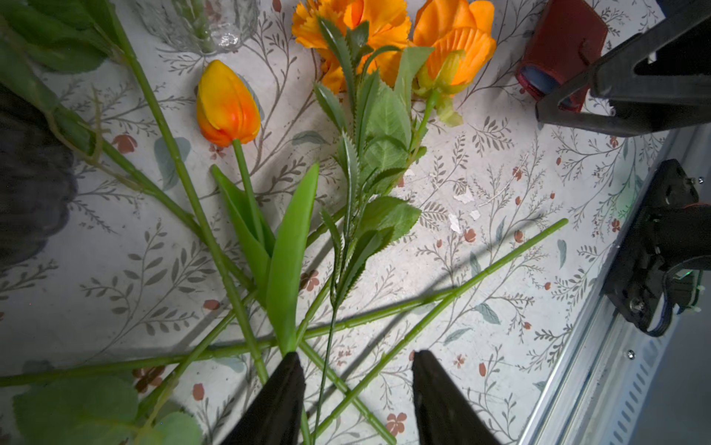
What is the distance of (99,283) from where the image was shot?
0.463 ft

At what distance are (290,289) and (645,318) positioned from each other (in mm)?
362

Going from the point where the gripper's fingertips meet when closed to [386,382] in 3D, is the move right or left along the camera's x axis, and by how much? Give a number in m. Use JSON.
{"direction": "right", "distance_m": 0.023}

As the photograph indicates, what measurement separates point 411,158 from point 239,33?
0.140 meters

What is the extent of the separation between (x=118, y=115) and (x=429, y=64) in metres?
0.203

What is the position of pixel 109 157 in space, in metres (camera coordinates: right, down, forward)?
(-0.144, -0.035, 0.146)

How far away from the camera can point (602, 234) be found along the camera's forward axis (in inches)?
10.70

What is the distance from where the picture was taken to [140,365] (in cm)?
14.0

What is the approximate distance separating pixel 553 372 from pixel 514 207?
0.152 m

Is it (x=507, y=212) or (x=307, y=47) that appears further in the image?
(x=507, y=212)

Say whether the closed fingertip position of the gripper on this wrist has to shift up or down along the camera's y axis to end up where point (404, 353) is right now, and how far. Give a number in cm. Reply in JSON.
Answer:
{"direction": "down", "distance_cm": 4.5}

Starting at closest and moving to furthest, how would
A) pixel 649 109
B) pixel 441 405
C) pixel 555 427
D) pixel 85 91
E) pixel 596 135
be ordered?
pixel 441 405
pixel 85 91
pixel 649 109
pixel 555 427
pixel 596 135

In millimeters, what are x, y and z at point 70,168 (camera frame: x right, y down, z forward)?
(-152, -27, 133)

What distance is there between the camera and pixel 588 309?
25.9cm

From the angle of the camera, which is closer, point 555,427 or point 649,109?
point 649,109

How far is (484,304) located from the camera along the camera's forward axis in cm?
21.9

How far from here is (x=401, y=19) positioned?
17.0cm

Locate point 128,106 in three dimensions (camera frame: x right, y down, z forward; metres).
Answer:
(-0.137, -0.066, 0.151)

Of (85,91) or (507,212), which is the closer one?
(85,91)

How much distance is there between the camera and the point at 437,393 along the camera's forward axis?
2.80 inches

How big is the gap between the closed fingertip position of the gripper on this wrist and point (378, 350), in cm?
10.2

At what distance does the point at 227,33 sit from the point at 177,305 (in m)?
0.162

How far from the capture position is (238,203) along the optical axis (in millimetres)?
155

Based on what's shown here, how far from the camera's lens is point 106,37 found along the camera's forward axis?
145 millimetres

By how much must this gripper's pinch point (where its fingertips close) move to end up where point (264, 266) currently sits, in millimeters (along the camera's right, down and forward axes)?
(-52, -26, 48)

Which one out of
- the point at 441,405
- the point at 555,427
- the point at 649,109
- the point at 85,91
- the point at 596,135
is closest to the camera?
the point at 441,405

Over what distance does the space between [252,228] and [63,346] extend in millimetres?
114
